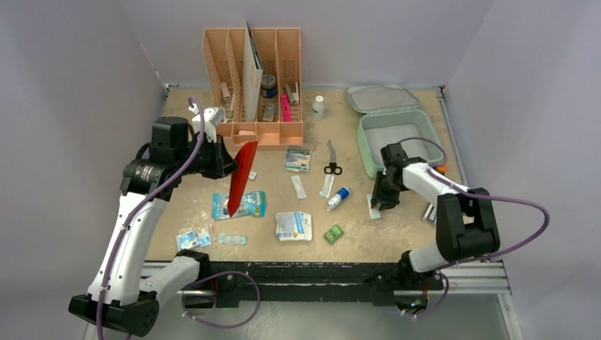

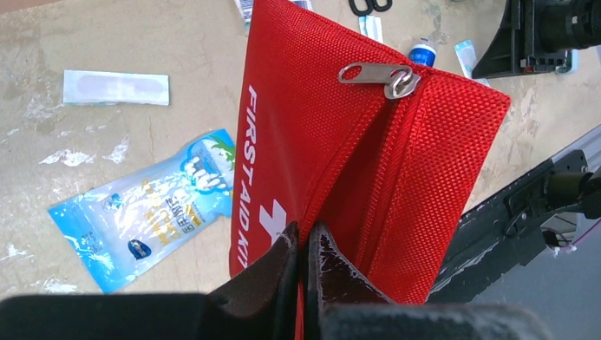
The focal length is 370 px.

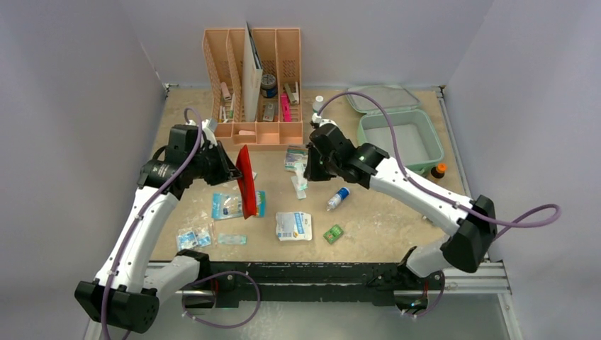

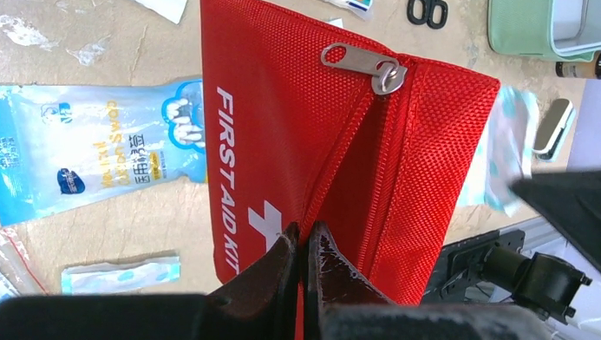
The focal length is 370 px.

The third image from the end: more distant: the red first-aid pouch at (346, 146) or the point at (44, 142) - The point at (44, 142).
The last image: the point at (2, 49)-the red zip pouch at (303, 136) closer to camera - The red zip pouch at (303, 136).
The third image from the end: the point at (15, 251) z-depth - 34 cm.
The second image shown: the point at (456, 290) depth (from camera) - 50 cm.
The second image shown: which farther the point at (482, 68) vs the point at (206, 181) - The point at (482, 68).
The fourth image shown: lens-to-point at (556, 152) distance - 60 cm.
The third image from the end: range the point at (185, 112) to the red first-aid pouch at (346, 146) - 31 cm.
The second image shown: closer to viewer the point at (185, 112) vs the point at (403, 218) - The point at (403, 218).
